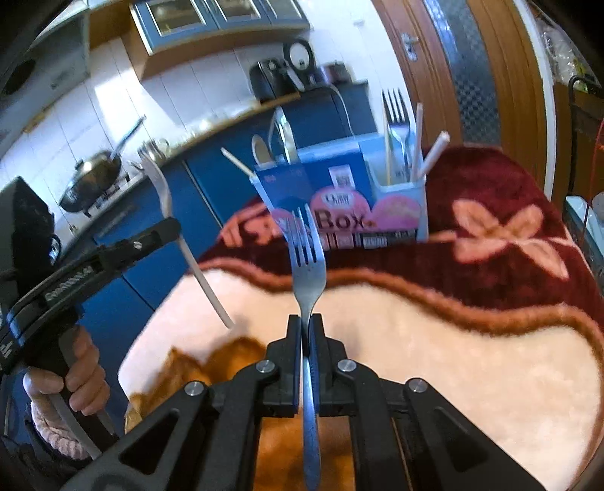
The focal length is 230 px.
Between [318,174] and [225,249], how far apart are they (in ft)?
0.747

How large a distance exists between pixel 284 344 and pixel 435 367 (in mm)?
114

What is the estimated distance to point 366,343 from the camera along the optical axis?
0.555ft

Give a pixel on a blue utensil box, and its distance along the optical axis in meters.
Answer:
[340, 196], 0.216 meters

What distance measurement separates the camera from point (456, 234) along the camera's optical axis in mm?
234

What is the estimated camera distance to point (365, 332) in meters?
0.177

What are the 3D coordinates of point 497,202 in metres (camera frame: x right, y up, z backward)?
(0.258, 0.079, -0.218)

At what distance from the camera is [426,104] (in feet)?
3.205

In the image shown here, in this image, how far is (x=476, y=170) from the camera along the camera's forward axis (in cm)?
28.5

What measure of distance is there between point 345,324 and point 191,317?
20.6cm

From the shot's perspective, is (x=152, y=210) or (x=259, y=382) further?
(x=152, y=210)

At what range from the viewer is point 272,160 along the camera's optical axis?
28.2 centimetres

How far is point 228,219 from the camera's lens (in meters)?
0.800

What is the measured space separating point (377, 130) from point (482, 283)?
153.8cm

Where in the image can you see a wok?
[94, 174]

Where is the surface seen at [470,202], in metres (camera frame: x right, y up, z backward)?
(0.219, 0.078, -0.237)

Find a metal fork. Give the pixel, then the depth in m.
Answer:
(308, 272), 0.132 m

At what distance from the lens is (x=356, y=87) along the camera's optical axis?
3.599 ft

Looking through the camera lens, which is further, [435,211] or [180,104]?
[180,104]

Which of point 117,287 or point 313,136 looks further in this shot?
point 313,136
